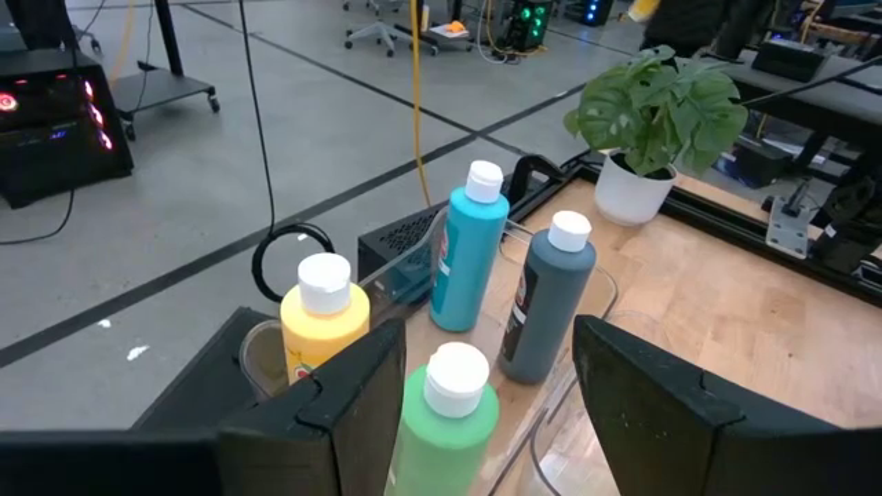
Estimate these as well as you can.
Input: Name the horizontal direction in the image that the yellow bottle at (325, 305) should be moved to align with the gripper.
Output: Right
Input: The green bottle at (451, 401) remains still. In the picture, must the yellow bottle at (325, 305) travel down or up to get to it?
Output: Down
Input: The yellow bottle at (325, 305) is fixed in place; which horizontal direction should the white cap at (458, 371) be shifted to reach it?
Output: Left
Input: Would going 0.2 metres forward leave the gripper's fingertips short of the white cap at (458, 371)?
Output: No
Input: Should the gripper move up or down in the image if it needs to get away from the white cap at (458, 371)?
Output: Up
